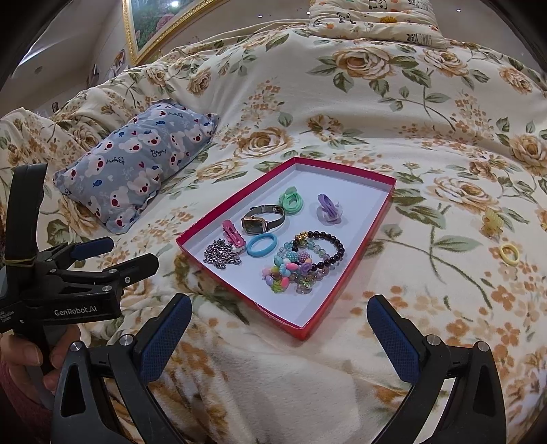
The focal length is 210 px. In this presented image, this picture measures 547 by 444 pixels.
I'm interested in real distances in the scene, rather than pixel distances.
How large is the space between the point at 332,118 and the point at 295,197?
33.3cm

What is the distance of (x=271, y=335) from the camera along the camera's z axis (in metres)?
0.179

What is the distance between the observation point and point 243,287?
0.226 meters

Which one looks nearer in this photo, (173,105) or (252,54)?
(252,54)

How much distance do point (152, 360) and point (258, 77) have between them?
72.1 cm

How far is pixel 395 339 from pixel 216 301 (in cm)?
20.3

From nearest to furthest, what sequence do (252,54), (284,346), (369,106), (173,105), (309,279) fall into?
(284,346)
(309,279)
(369,106)
(252,54)
(173,105)

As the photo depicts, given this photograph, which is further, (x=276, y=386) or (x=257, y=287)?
(x=257, y=287)

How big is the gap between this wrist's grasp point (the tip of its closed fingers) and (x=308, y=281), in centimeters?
8.8

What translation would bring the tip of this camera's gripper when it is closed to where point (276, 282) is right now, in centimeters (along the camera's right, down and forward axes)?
(-0.2, 1.4, 8.7)

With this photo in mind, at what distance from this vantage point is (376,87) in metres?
0.420

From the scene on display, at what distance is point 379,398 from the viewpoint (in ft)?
0.308

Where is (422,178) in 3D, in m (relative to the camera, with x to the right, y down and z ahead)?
(0.277, -0.107, 0.322)

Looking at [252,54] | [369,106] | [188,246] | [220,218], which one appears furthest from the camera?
[252,54]

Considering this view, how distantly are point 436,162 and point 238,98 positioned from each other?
62.3cm

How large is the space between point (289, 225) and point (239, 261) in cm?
8.8

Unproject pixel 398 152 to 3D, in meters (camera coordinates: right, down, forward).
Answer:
(0.285, -0.192, 0.408)

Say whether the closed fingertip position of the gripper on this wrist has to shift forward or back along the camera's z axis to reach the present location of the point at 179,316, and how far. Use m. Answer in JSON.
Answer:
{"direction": "back", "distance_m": 0.036}

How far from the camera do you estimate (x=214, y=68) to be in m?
0.592

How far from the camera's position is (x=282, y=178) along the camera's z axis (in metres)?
0.400

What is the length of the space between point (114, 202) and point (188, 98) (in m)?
0.547

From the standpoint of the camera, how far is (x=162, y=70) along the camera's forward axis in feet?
2.048

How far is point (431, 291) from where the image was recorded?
0.166 metres

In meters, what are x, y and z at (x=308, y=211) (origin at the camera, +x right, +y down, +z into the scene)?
(0.046, -0.034, 0.311)

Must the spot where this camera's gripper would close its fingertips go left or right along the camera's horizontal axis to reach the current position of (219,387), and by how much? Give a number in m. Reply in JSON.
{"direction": "left", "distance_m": 0.047}

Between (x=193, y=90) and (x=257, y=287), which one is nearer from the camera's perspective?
(x=257, y=287)

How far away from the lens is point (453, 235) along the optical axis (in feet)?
0.694
